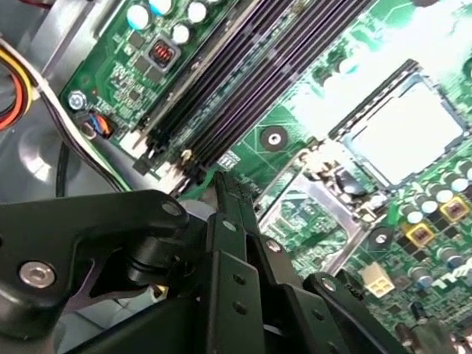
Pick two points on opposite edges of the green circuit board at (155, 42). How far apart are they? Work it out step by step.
Actual size ≈ 3.3 cm
Edges: (116, 12), (184, 66)
Size in the image = √((184 - 116)² + (66 - 12)²) = 87 px
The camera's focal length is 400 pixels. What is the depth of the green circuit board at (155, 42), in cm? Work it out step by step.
Depth = focal length × actual size / size in the image = 400 × 3.3 / 87 = 15.2 cm
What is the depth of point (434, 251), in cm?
19.7
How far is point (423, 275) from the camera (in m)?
0.200
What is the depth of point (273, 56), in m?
0.151
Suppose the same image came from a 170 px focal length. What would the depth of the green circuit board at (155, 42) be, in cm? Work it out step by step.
Depth = focal length × actual size / size in the image = 170 × 3.3 / 87 = 6.4 cm
